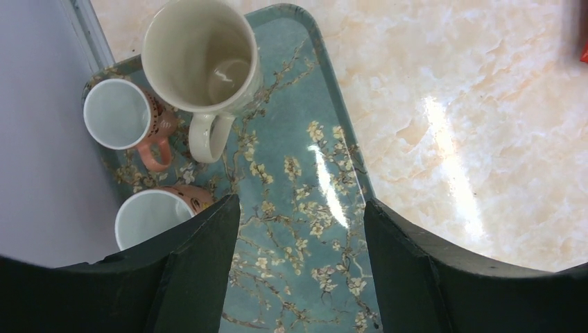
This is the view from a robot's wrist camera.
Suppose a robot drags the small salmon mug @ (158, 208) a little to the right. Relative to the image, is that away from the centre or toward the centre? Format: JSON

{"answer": "toward the centre"}

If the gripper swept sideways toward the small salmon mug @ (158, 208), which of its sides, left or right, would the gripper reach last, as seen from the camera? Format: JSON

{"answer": "left"}

